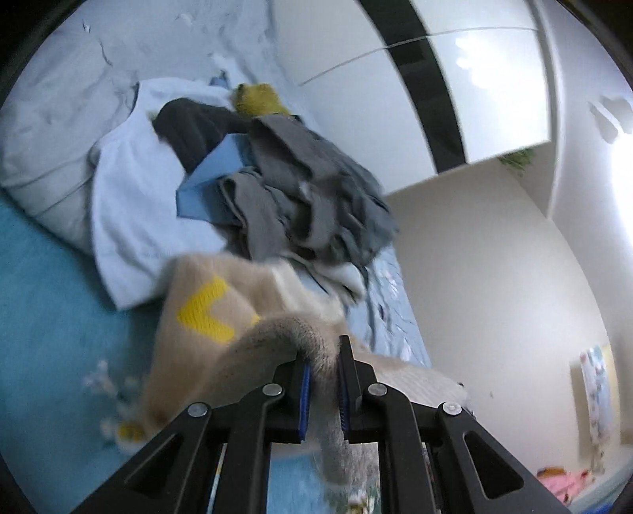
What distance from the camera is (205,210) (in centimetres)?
21.2

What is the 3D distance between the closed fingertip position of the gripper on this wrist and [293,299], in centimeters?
14.5

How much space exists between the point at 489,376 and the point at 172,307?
214.7cm

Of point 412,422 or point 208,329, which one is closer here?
point 412,422

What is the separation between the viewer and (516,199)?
5.585ft

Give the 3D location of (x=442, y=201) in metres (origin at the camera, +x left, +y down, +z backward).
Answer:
(-1.223, -0.728, -2.116)

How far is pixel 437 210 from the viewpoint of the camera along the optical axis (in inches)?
83.53

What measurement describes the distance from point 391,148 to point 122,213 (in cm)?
141.0

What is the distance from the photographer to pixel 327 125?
1120mm

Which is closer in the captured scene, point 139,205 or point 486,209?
point 139,205

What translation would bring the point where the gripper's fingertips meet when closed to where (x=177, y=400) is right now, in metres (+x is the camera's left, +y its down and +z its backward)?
(0.103, 0.056, -0.006)

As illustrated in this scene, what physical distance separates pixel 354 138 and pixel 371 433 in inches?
54.98

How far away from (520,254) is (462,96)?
4.783 ft

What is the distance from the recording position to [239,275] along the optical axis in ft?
0.70

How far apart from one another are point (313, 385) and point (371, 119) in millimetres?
1365

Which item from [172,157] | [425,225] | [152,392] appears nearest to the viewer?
[152,392]

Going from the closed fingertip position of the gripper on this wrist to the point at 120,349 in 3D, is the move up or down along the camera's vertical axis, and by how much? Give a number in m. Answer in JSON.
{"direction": "down", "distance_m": 0.029}

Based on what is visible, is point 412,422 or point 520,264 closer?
point 412,422

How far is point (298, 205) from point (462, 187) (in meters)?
2.42

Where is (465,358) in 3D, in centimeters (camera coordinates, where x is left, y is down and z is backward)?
(-118.2, 67.8, -163.8)

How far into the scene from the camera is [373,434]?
2.37 inches

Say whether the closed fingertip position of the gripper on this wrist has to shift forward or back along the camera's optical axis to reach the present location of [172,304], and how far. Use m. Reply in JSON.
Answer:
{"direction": "forward", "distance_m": 0.026}

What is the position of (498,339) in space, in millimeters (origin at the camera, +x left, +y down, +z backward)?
(-1461, 528, -1537)

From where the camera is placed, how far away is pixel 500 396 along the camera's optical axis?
4.518 ft

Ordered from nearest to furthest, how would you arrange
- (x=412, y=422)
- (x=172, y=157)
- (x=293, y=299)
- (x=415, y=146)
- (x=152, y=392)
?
(x=412, y=422) → (x=152, y=392) → (x=172, y=157) → (x=293, y=299) → (x=415, y=146)

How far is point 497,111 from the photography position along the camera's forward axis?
35.04 inches

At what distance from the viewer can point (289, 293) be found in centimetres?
26.8
